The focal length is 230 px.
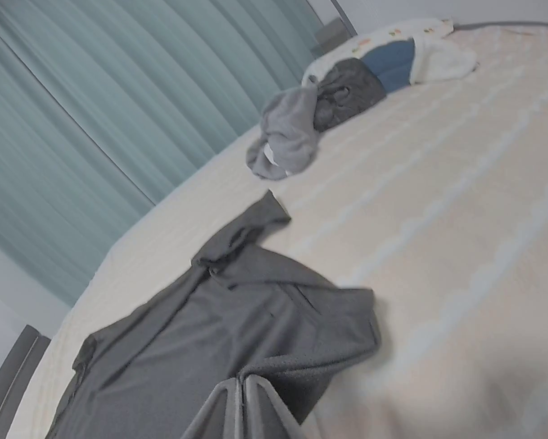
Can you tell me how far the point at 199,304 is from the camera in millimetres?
269

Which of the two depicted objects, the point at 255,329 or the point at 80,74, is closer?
the point at 255,329

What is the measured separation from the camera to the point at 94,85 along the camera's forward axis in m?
1.187

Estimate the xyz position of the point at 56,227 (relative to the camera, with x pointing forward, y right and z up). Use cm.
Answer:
(147.9, -184.5, 0.9)

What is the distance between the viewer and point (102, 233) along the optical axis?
161.3 cm

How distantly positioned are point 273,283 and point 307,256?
44mm

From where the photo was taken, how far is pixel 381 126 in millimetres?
376

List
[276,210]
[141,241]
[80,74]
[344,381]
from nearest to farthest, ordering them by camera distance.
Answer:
[344,381]
[276,210]
[141,241]
[80,74]

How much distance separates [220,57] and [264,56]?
282mm

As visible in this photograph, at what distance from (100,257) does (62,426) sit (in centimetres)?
191.7

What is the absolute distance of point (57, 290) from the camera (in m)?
1.706

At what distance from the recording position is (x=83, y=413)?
19.3 cm

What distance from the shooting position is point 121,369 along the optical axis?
0.784ft

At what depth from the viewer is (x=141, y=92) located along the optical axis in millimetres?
1300

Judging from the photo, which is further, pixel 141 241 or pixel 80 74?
pixel 80 74

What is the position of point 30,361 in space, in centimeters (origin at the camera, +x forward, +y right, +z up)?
(112.6, -215.5, -118.9)

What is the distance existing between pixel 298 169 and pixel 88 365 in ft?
1.729

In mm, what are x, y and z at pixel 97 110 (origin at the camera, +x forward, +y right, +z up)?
(1256, -1148, 793)

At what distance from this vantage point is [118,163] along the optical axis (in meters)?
1.439

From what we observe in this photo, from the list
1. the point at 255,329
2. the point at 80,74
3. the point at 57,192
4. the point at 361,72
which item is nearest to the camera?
the point at 255,329

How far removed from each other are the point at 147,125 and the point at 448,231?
5.559 ft

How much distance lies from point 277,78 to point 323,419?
1.738m

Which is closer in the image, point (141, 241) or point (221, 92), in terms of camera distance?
point (141, 241)
